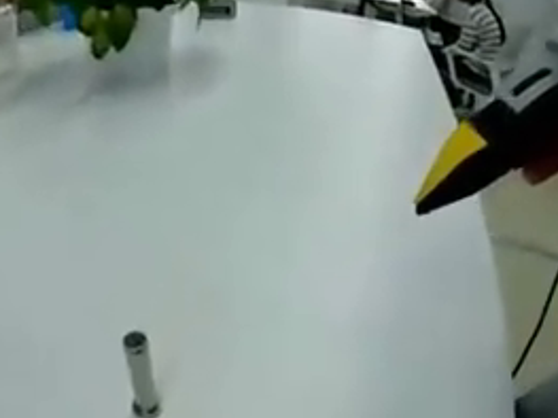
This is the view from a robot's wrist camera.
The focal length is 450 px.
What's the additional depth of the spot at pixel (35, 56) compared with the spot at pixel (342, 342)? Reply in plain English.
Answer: The spot at pixel (35, 56) sits deeper in the scene than the spot at pixel (342, 342), by 62 centimetres.
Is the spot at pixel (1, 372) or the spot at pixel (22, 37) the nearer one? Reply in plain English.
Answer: Between the spot at pixel (1, 372) and the spot at pixel (22, 37), the one more in the foreground is the spot at pixel (1, 372).
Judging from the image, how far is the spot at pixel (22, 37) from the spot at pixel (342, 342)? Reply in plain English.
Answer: Going straight from the spot at pixel (22, 37) to the spot at pixel (342, 342) covers 133 centimetres.
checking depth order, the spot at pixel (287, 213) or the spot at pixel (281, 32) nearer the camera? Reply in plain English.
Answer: In the depth comparison of the spot at pixel (287, 213) and the spot at pixel (281, 32), the closer one is the spot at pixel (287, 213).
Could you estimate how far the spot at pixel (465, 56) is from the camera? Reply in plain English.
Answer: Seen from the camera, the spot at pixel (465, 56) lies at a depth of 250 centimetres.
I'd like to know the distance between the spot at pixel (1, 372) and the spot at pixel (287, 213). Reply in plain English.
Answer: The direct distance between the spot at pixel (1, 372) and the spot at pixel (287, 213) works out to 26 centimetres.
